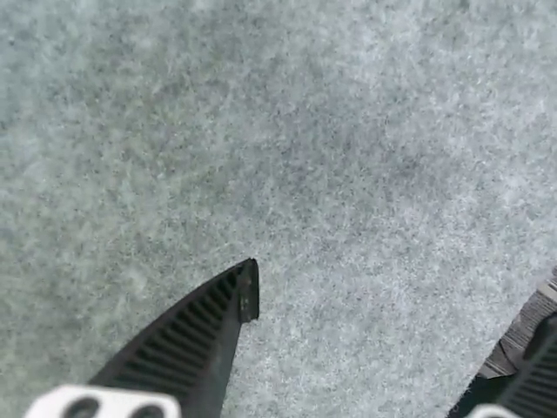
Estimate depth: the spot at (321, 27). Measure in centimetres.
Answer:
~15.1 centimeters
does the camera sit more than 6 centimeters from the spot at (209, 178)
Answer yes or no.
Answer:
Yes
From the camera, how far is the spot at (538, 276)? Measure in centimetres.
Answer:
~16.6 centimeters
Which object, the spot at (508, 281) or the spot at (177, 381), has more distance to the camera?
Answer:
The spot at (508, 281)
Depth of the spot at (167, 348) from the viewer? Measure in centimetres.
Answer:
~8.9 centimeters
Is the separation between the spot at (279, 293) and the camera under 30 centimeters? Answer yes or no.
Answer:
Yes
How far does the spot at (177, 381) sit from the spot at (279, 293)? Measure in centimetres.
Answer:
~7.8 centimeters
